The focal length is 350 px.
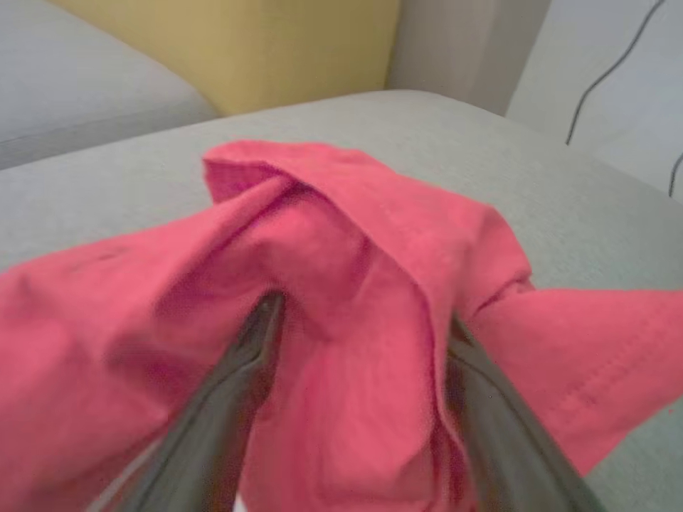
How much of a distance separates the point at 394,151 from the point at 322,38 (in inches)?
11.27

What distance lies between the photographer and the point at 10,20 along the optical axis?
622 mm

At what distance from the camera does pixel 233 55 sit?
510 mm

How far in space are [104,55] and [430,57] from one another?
551mm

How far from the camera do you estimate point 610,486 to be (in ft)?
0.498

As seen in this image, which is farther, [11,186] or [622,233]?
[622,233]

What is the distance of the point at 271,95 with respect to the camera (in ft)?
1.761

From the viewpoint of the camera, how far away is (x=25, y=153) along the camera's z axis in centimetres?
38.1

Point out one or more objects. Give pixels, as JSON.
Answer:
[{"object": "garment", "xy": [107, 305]}]

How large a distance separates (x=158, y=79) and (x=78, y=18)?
19.31 inches

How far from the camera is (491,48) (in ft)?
1.928

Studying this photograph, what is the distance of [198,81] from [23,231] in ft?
1.536

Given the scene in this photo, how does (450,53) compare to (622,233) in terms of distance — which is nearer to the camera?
(622,233)

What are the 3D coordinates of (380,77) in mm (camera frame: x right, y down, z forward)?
(77, -348, 685)

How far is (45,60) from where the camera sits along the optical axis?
48.7 cm

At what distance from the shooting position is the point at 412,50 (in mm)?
650

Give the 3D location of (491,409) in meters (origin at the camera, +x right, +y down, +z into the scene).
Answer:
(0.029, 0.030, 0.066)

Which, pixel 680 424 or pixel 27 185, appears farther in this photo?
pixel 27 185
